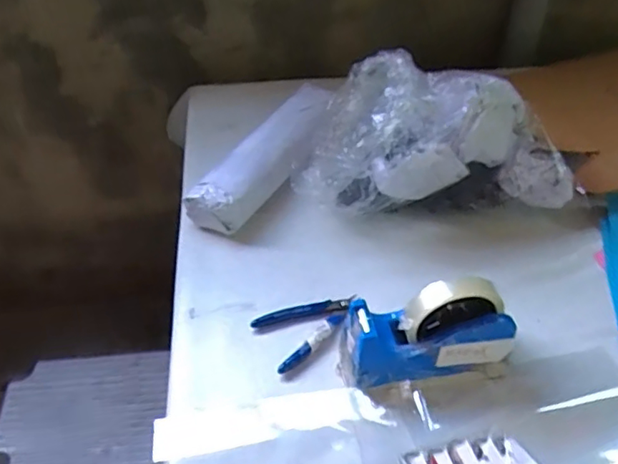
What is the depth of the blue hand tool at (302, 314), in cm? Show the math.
Edges: (250, 323), (351, 301)
Physical span across the line of sight: about 11.2 cm
Span in the image = sqrt((351 - 250)^2 + (323 - 301)^2) = 103 px
Focal length: about 570 px
Distance = focal length * physical span / span in the image = 570 * 11.2 / 103 = 62.0 cm
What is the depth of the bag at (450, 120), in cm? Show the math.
Edges: (291, 180), (572, 174)
Physical span across the line of sight: about 33.2 cm
Span in the image = sqrt((572 - 291)^2 + (180 - 174)^2) = 281 px
Distance = focal length * physical span / span in the image = 570 * 33.2 / 281 = 67.3 cm
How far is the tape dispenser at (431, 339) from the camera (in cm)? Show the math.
Edges: (346, 349), (512, 317)
Physical span across the line of sight: about 16.0 cm
Span in the image = sqrt((512 - 346)^2 + (349 - 317)^2) = 169 px
Distance = focal length * physical span / span in the image = 570 * 16.0 / 169 = 54.0 cm
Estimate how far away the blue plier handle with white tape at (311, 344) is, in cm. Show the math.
Edges: (279, 374), (342, 313)
Physical span across the line of sight: about 9.1 cm
Span in the image = sqrt((342 - 279)^2 + (374 - 313)^2) = 88 px
Distance = focal length * physical span / span in the image = 570 * 9.1 / 88 = 58.9 cm
